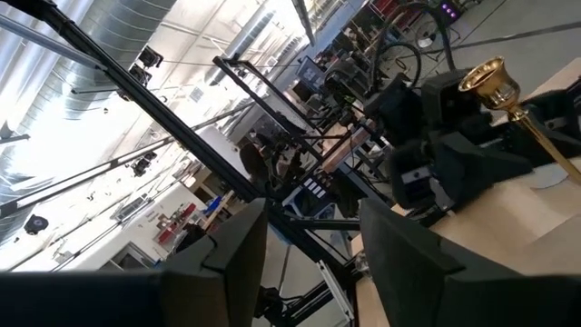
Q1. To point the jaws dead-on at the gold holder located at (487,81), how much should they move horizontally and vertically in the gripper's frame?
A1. right 13.9cm / up 3.5cm

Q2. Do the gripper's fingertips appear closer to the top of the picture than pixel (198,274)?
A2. yes

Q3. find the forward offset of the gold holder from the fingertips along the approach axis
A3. roughly 13.4cm

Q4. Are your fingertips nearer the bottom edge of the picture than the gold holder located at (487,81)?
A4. yes

